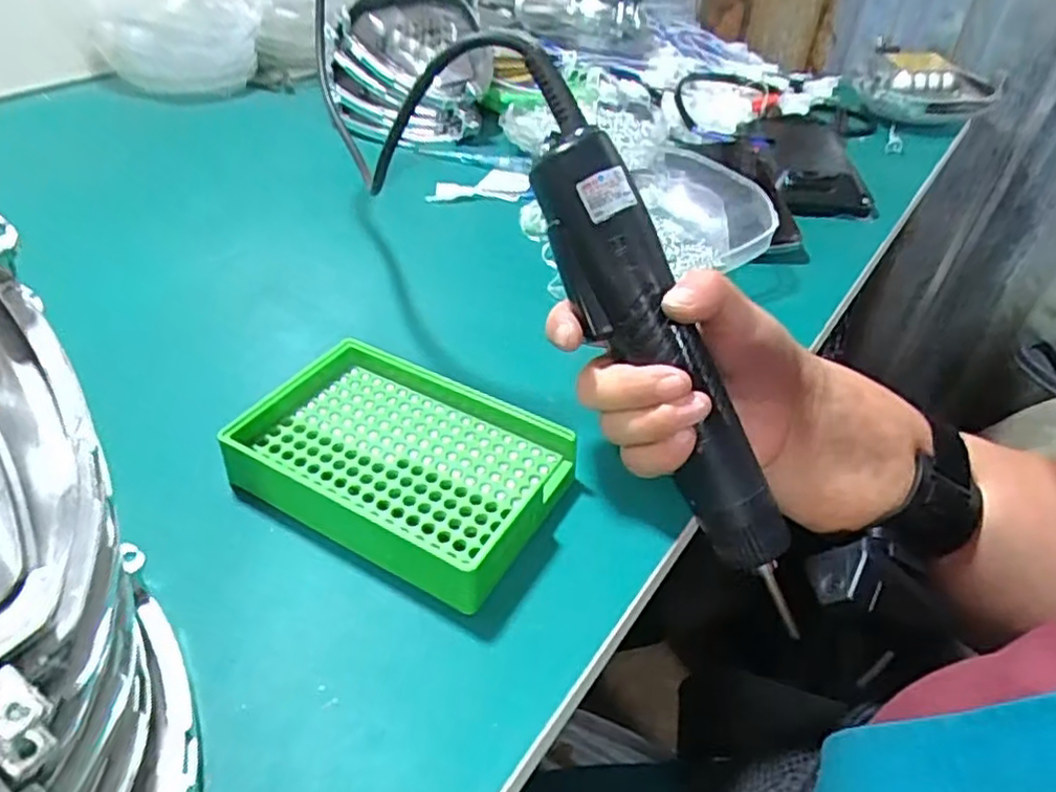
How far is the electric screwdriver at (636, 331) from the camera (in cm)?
30.5
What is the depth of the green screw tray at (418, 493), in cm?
32.8
